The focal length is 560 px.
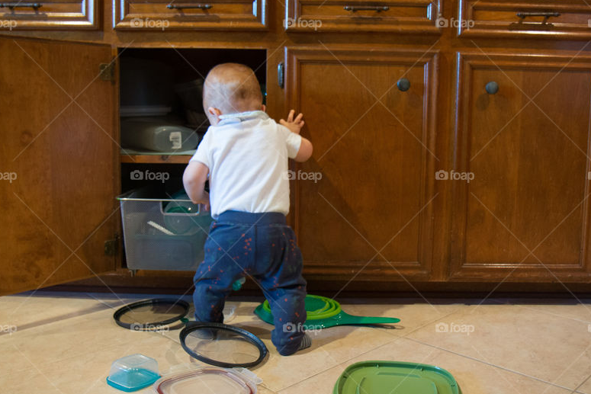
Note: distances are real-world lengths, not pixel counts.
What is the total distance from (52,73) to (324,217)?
2.95 feet

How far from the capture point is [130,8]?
1.69m

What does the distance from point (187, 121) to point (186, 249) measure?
54 centimetres

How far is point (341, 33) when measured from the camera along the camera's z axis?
1.69 metres

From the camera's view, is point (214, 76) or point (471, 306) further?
point (471, 306)

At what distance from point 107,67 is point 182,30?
0.84 ft

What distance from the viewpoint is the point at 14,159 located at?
1.53 metres

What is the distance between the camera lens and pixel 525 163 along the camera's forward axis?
1742mm

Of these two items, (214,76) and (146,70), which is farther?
(146,70)

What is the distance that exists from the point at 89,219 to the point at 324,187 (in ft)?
2.38

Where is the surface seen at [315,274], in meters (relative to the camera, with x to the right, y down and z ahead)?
(0.06, 0.24, 1.76)

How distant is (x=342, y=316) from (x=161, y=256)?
1.89 feet

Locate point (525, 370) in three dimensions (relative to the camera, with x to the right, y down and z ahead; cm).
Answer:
(54, 41, 132)

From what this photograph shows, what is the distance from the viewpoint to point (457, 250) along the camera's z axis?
1.77m

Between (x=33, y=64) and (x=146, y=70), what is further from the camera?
(x=146, y=70)

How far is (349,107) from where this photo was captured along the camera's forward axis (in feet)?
5.59

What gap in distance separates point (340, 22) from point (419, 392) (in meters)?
1.06

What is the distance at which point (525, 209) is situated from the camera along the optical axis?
1760 mm

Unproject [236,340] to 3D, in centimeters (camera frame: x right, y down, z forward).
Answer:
(-16, 38, 150)

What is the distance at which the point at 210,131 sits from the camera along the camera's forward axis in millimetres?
1504

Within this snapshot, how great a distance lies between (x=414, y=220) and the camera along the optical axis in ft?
5.75
